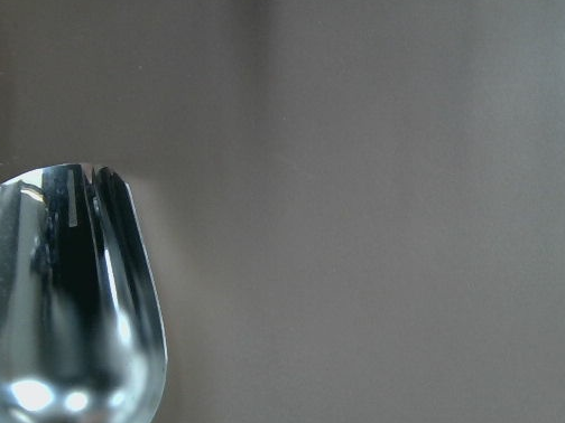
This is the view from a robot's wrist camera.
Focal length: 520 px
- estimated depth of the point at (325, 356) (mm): 278
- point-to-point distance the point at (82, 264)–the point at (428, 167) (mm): 183
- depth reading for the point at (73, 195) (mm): 258
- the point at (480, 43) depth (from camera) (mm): 269
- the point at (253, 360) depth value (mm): 277
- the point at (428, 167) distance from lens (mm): 273
